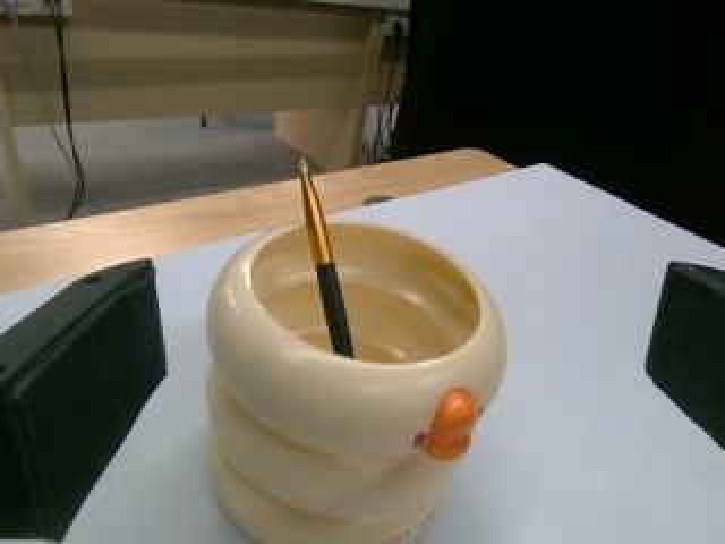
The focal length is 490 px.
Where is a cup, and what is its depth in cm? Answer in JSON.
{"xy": [340, 431], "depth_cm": 13.5}
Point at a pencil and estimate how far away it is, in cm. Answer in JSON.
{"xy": [331, 295], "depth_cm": 16.0}
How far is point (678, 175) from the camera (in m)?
0.95
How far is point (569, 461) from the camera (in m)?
0.24
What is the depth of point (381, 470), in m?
0.15
